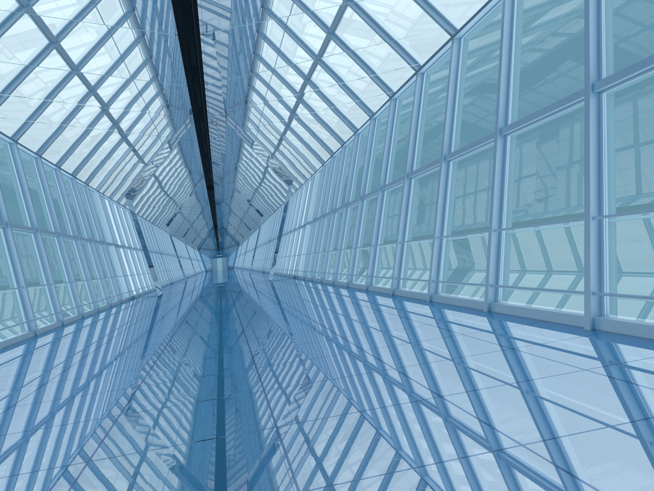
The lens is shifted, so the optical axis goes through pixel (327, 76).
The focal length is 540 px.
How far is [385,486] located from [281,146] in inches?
532

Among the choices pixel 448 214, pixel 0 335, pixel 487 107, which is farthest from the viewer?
pixel 487 107

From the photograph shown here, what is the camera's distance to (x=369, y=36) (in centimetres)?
858

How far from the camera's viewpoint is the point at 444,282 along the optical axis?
818 cm

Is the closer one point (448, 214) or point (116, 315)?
point (116, 315)

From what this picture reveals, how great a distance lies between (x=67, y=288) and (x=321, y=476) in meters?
27.2

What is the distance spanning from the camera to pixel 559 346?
14.0 ft

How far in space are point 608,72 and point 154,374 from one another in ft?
160

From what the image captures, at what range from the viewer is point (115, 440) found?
320 centimetres

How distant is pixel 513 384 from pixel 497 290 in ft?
11.7

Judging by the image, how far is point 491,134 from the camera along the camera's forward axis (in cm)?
776

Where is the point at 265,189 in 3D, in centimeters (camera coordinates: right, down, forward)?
(-289, 527, 2533)

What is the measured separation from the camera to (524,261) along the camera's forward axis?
34.2m

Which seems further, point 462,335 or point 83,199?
point 83,199

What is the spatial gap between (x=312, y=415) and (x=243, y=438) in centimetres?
45

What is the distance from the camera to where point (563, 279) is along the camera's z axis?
36214mm

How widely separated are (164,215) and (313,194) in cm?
1223

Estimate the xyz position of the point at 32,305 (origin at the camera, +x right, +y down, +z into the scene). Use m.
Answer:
(-12.78, 9.92, 23.50)

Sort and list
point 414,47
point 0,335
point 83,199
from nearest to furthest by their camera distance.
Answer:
point 414,47, point 0,335, point 83,199

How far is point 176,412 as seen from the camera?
3.67 m

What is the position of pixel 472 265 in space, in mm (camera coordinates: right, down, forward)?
(8154, 10585, 30345)

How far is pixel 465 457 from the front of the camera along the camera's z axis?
2358mm
